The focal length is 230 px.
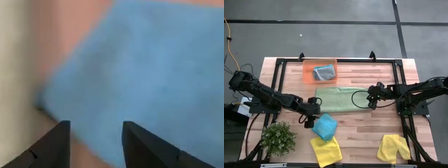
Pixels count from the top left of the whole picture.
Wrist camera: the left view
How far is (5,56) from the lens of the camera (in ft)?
0.570

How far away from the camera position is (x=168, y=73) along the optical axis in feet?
0.589

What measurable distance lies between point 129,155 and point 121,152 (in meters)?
0.073

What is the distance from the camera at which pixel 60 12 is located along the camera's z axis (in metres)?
0.195

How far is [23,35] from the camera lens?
0.182 metres

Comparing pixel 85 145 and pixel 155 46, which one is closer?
pixel 85 145

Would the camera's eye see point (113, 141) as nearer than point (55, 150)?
No

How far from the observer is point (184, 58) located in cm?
18.3

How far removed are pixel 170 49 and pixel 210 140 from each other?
7.2 cm

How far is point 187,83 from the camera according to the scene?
0.577ft

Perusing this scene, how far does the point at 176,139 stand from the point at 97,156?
0.056m

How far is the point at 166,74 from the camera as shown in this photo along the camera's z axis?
0.179 m

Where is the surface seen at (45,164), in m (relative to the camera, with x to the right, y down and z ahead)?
(-0.018, 0.022, 0.061)

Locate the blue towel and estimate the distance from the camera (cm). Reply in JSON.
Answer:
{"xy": [170, 76], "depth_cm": 17.8}

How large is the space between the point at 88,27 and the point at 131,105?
0.247 ft

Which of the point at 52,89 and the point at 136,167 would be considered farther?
the point at 52,89

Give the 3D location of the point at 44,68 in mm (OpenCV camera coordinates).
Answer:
(-54, -12, 178)

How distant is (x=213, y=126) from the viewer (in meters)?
0.166
